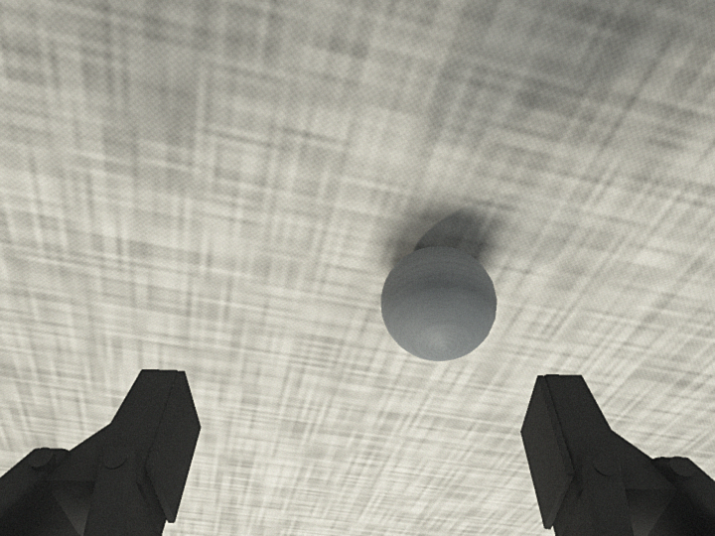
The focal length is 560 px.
What depth does the camera see point (x=615, y=23) at? Give it in m. Roughly is fine.
=> 0.15 meters.
Between the ball located at (x=438, y=304) and point (x=619, y=322), how far is it? Give it in m. Roughly is fine.
=> 0.10 meters.
Compute the depth of point (x=300, y=25) in camera coordinates. Give it in m. Roughly is fine.
=> 0.15 meters.
Camera-to-ball located at (x=438, y=304) range? Give it in m. Roughly is fine.
=> 0.18 meters.
How far does point (x=260, y=12) lie from the point of view of this shot? Give it in m. Roughly is fine.
=> 0.15 meters.
How far from the camera would you say point (x=619, y=322) is? Give it in m. Roughly is fine.
=> 0.23 meters.
Point (x=46, y=309) and point (x=423, y=448): how much farther off is the second one? Give it in m. Roughly is fine.
=> 0.07 meters.
Say the depth of point (x=232, y=317). Give it in m. Roughly is fine.
=> 0.23 meters.
